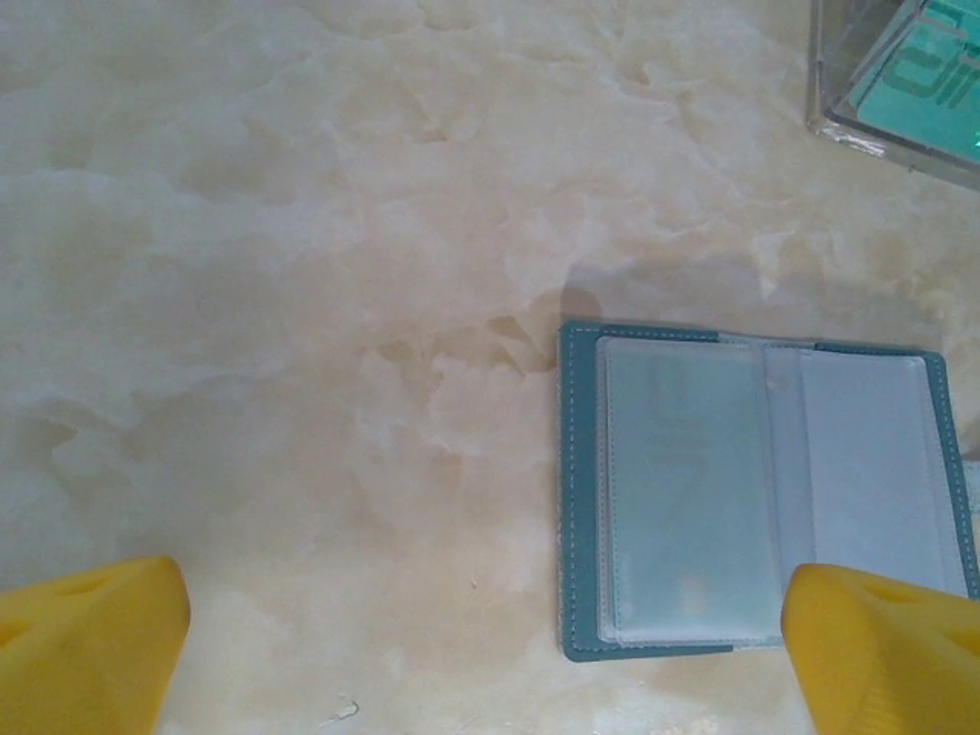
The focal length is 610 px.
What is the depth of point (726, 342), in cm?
20.7
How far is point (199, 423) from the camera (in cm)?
16.9
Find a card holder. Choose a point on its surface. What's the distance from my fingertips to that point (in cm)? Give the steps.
Where the fingertips would meet: at (485, 592), depth ≈ 9.4 cm
Card holder: at (729, 460), depth ≈ 19.6 cm
Ahead = object depth − fingertip depth = 19.6 − 9.4 = 10.2 cm
Right of the fingertips ≈ 8.1 cm
Down from the fingertips ≈ -0.6 cm
Straight-line distance = √(ahead² + right² + down²) = √(10.2² + 8.1² + (-0.6)²) = 13.0 cm
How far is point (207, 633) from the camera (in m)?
0.16
